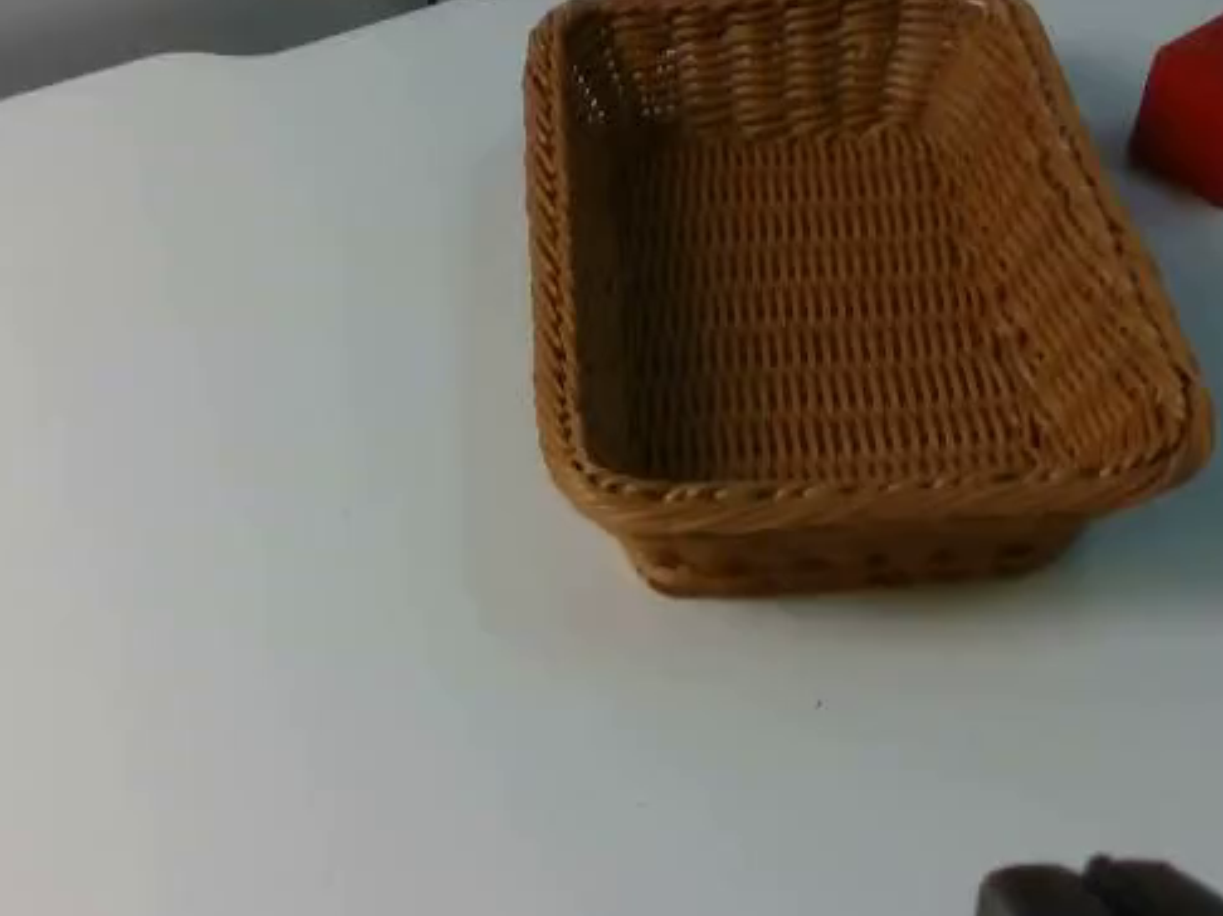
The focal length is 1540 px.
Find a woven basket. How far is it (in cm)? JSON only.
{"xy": [861, 343], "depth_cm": 57.5}
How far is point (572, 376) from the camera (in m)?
0.486
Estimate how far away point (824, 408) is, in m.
0.555
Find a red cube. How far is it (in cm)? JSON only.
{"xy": [1219, 117], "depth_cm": 60.9}
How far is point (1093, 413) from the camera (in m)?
0.504
